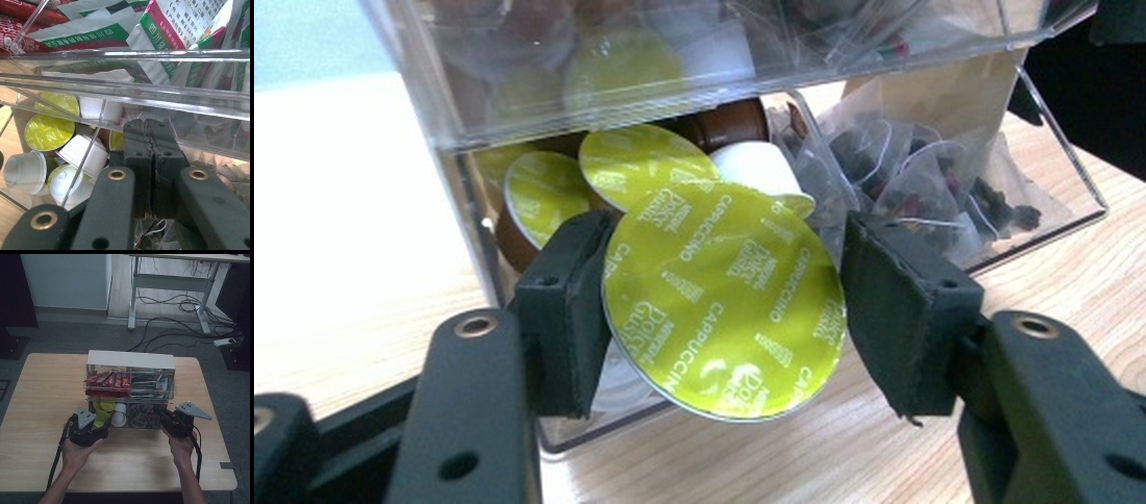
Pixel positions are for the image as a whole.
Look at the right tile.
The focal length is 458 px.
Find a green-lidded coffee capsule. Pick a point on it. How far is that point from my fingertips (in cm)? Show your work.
Where the fingertips would meet: at (721, 231), depth ≈ 10.8 cm
Green-lidded coffee capsule: at (724, 300), depth ≈ 8.2 cm
Ahead = object depth - fingertip depth = 8.2 - 10.8 = -2.6 cm
Right of the fingertips ≈ 0.0 cm
Down from the fingertips ≈ 1.3 cm
Distance = √(ahead² + right² + down²) = √((-2.6)² + 0.0² + 1.3²) = 2.9 cm
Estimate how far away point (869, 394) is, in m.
0.22
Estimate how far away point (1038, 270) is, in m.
0.29
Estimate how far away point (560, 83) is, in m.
0.13
